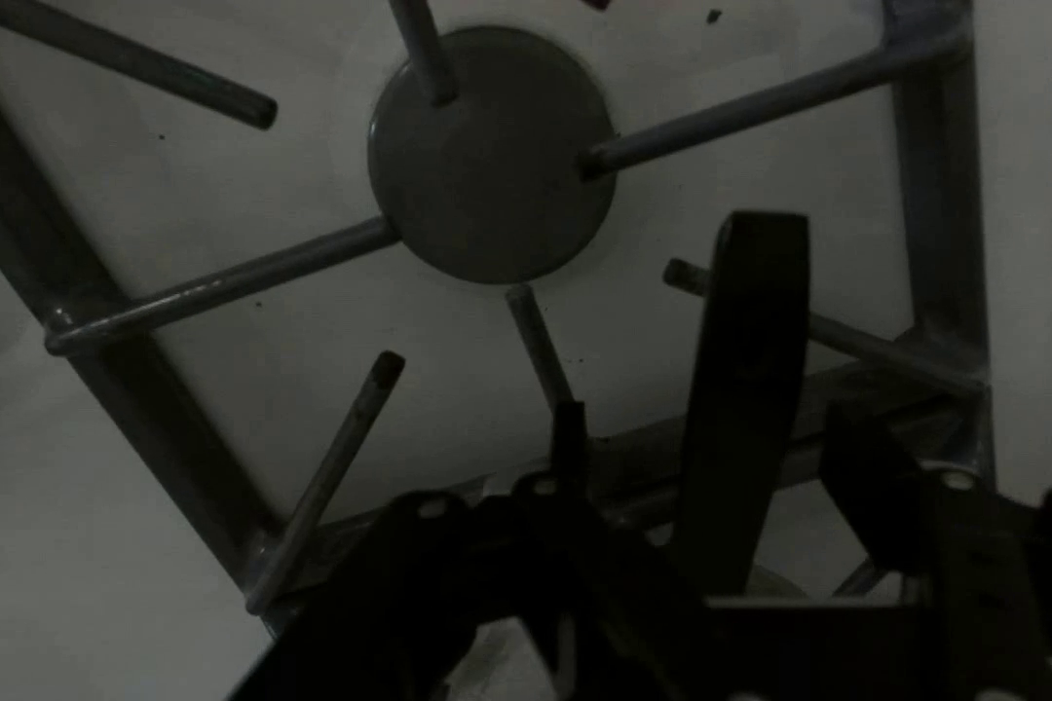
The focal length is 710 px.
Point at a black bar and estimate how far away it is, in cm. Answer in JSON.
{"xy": [753, 389], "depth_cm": 14.8}
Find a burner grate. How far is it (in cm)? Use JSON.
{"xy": [228, 279], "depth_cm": 18.3}
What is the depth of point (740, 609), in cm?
9.7
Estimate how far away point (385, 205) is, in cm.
19.6
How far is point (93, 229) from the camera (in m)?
0.205
